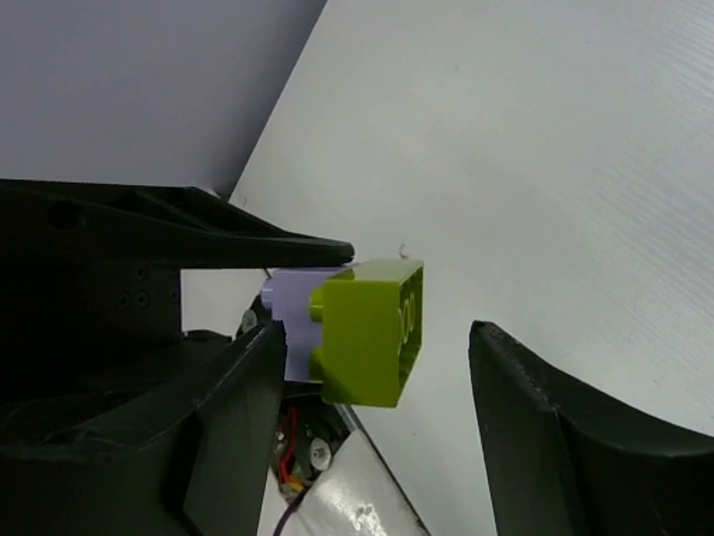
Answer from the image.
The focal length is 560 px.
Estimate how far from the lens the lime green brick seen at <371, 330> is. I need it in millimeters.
140 mm.
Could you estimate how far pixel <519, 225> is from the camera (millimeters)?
397 mm.
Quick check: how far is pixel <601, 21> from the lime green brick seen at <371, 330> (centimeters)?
33.1 cm.
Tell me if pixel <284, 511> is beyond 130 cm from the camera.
No.
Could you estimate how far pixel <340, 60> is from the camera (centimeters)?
57.1 cm.
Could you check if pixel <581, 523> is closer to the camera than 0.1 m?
Yes.
